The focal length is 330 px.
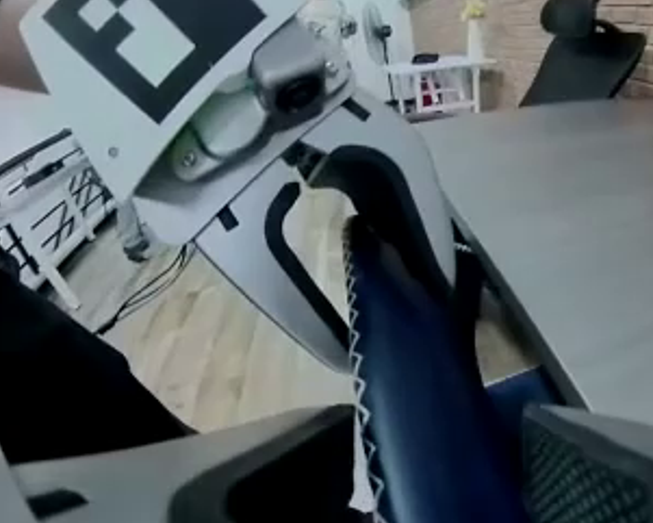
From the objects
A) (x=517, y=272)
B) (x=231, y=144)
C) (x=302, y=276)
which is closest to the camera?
(x=231, y=144)

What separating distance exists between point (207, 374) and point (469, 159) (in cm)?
122.1

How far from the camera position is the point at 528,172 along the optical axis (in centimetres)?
31.6

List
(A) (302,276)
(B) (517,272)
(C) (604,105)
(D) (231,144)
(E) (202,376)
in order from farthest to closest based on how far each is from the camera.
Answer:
(E) (202,376) → (C) (604,105) → (B) (517,272) → (A) (302,276) → (D) (231,144)

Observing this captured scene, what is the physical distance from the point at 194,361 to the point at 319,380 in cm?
56.7

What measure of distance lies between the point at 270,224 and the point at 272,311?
36 millimetres

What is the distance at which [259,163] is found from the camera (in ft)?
0.448

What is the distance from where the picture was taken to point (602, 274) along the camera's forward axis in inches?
6.73

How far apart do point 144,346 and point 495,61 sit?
2.387 meters

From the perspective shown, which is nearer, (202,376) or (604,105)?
(604,105)

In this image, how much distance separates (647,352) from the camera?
4.64 inches

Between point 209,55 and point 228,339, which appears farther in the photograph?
point 228,339

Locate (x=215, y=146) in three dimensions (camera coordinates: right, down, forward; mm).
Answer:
(-43, -42, 124)

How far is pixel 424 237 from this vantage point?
148mm

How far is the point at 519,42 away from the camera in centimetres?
123.8

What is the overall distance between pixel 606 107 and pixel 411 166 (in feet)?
2.140

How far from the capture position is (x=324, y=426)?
0.272 ft

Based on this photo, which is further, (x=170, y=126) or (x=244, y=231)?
(x=244, y=231)

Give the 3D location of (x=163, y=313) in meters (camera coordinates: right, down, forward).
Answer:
(-0.825, 0.258, 1.673)

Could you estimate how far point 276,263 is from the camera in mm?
140

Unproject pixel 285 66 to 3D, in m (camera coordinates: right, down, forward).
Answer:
(-0.018, -0.068, 0.109)

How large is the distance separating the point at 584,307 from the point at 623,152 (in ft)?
1.028

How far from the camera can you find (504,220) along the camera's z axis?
0.844ft
